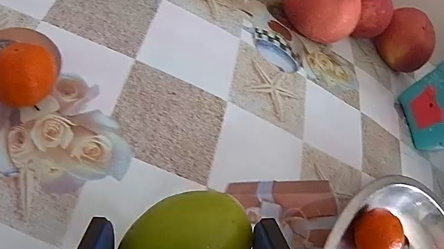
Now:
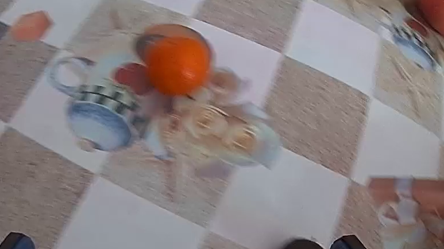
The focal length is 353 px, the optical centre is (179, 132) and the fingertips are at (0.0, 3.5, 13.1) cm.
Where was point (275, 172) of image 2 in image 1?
[125, 183]
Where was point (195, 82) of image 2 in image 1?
[41, 91]
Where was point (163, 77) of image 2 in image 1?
[8, 86]
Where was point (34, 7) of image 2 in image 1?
out of view
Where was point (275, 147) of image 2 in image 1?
[125, 157]
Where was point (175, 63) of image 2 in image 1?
[19, 71]
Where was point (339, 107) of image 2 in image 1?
[193, 112]
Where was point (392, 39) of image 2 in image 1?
[252, 42]
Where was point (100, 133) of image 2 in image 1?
out of view
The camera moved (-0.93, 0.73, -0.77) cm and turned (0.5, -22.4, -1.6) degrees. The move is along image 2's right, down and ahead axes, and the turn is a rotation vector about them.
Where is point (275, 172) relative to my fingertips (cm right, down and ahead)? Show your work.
Match in image 1: (125, 183)
Lens distortion: small
With the camera's turn undone = (125, 183) rotated by (-0.5, 22.4, 1.6) degrees = (264, 187)
Shift in y = 187 - 172 = 15 px
Pixels from centre = 187 - 132 = 55 px
Depth = (focal length * move down - pixels from centre * move ahead) / shift = (353 * 0.73 - 55 * (-0.77)) / 15 = (257.69 - (-42.35)) / 15 = 300.04 / 15 = 20.0 cm
Right of the camera: about 5.6 cm
Down from the camera: about 2.3 cm
From the fingertips = (right, down, depth) - fingertips = (5.6, 2.3, 20.0) - (0.0, 3.5, 13.1) = (5.6, -1.2, 6.9) cm
If I closed now, would that point be between the fingertips? no
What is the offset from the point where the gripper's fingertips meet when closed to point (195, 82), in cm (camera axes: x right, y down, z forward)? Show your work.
Match in image 1: (41, 91)
Lens distortion: too large to triangulate
Depth by eye: about 19.2 cm
Right of the camera = (x - centre x) * depth / focal length = (195 - 179) * 19.2 / 353 = 0.9 cm
Down from the camera = (y - centre y) * depth / focal length = (82 - 132) * 19.2 / 353 = -2.7 cm
From the fingertips = (right, down, depth) - fingertips = (0.9, -2.7, 19.2) - (0.0, 3.5, 13.1) = (0.9, -6.2, 6.1) cm
If I closed now, would that point be between the fingertips? no
